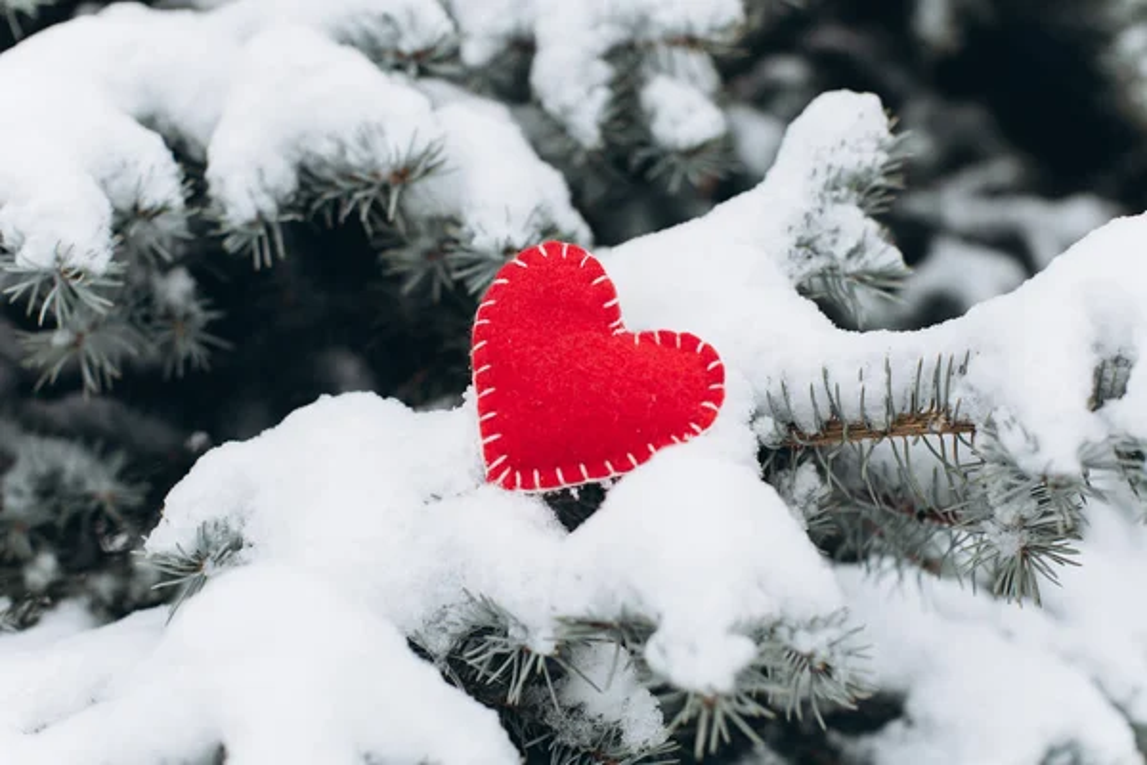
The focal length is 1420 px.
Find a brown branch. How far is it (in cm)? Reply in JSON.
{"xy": [872, 433], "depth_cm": 42.5}
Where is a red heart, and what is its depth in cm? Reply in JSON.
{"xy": [580, 375], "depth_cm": 42.1}
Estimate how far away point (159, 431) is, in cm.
56.4
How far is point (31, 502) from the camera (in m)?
0.53
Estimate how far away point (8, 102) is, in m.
0.47
